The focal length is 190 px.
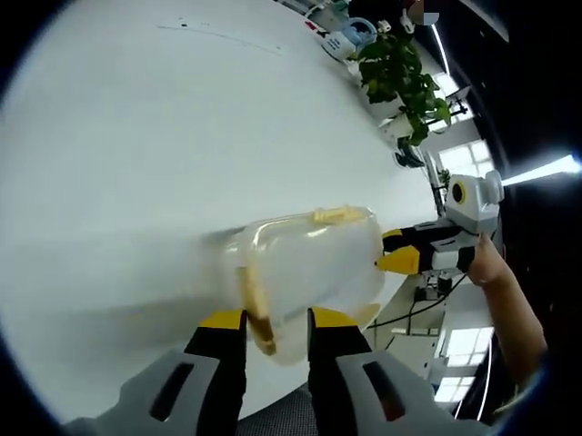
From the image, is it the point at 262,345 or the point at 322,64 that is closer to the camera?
the point at 262,345

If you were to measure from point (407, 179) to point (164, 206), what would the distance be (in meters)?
0.74

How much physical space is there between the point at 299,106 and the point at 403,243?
0.856 ft

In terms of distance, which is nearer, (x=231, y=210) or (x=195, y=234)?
(x=195, y=234)

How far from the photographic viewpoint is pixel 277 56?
0.905 feet

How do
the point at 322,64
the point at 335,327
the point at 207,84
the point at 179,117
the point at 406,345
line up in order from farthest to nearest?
the point at 406,345
the point at 322,64
the point at 207,84
the point at 179,117
the point at 335,327

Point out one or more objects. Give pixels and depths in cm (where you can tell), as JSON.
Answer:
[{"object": "blue-and-white watering can", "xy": [346, 36]}, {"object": "leafy potted plant", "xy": [396, 64]}, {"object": "white table", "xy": [136, 136], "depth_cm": 12.5}, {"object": "clear plastic food container", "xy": [309, 263]}]

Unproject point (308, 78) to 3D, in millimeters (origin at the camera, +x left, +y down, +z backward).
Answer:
(-47, -293, -319)

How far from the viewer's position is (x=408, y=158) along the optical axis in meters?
0.60

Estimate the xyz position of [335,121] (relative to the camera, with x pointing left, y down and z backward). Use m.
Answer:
(-0.096, -0.194, -0.336)

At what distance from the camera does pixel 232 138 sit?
0.19 meters

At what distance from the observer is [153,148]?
13.6 centimetres

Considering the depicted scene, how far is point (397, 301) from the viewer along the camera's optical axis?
203.3 centimetres

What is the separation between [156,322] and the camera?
114mm

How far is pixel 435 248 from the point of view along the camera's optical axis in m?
0.16

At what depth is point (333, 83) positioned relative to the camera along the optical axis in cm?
38.8

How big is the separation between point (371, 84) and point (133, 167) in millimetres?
645

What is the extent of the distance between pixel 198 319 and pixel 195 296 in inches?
0.83
